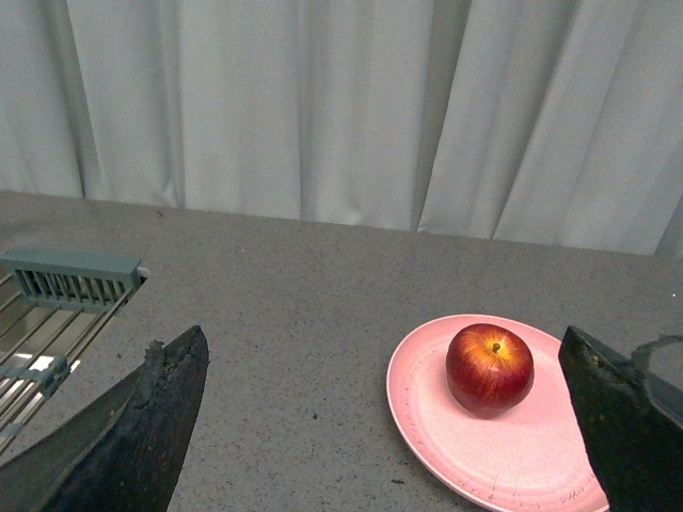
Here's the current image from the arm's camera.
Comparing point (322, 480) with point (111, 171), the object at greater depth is point (111, 171).
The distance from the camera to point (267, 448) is 379 mm.
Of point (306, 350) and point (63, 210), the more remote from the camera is point (63, 210).
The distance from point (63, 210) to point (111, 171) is 107 mm.
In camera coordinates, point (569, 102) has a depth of 579 mm.
